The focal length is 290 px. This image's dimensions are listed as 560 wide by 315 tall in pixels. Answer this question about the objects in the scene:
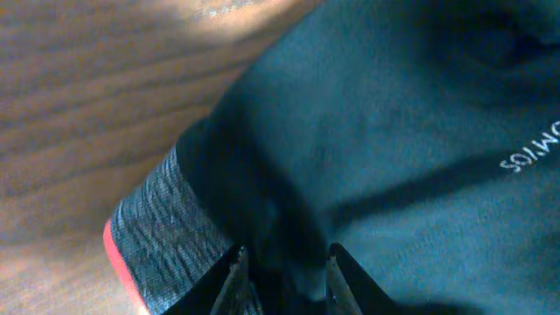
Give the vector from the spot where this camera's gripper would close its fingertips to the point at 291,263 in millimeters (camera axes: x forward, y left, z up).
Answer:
(24, -5, -11)

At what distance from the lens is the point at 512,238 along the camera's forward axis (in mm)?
137

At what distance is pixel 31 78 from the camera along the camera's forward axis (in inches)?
4.11

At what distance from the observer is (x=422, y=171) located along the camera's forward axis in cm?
13.5

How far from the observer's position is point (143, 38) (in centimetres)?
11.4

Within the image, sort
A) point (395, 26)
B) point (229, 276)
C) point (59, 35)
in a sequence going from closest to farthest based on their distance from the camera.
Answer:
point (229, 276)
point (59, 35)
point (395, 26)

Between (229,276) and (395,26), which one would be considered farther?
(395,26)

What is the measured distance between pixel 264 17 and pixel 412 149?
0.303ft

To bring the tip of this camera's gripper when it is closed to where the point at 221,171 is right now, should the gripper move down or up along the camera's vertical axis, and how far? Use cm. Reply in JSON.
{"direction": "up", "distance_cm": 2.8}

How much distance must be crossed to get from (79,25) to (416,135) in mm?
150

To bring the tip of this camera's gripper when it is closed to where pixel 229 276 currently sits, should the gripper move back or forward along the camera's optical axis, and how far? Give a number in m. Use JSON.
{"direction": "back", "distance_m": 0.024}

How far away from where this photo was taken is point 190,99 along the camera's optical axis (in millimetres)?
120

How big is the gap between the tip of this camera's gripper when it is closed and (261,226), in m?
0.024

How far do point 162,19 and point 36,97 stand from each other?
56 mm

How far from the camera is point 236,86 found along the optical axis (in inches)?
4.82

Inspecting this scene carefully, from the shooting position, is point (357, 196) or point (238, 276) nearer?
point (238, 276)

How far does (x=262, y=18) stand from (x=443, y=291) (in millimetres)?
154

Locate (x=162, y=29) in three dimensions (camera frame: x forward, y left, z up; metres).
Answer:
(0.116, 0.049, 0.053)

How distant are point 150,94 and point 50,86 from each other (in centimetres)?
3.5

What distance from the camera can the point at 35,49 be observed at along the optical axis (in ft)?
0.343

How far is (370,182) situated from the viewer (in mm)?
133

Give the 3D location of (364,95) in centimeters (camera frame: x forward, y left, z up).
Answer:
(13.3, -3.9, 2.9)

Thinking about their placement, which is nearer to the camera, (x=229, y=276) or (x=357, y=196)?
(x=229, y=276)

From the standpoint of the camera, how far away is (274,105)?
0.417 ft

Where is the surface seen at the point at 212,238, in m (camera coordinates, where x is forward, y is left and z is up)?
(0.106, 0.026, -0.030)

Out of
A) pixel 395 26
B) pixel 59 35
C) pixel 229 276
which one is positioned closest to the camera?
pixel 229 276

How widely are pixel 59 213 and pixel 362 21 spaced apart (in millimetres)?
152
